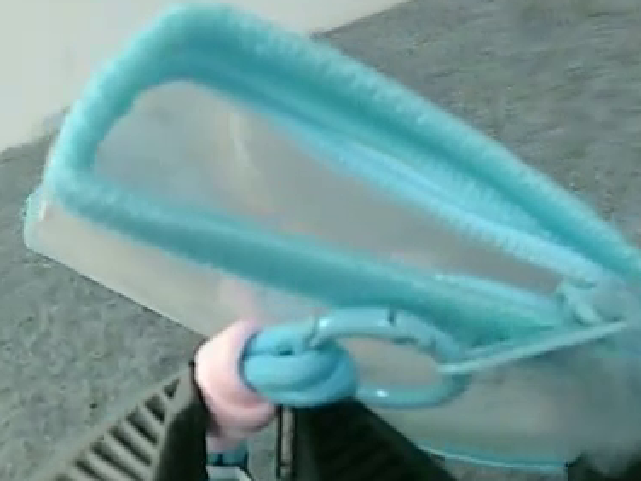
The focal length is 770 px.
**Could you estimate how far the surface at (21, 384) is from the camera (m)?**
Looks like 0.279m.

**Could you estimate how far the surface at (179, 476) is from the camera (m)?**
Looks like 0.105m.

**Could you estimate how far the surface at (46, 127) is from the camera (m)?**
Looks like 0.404m.

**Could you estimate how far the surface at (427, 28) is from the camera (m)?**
Looks like 0.393m.

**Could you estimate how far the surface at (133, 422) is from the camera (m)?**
Looks like 0.107m.

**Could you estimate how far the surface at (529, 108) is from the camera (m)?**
Looks like 0.333m.

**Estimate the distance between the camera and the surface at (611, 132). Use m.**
Somewhere near 0.312m.

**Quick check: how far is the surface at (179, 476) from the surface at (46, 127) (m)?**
It's about 0.338m.

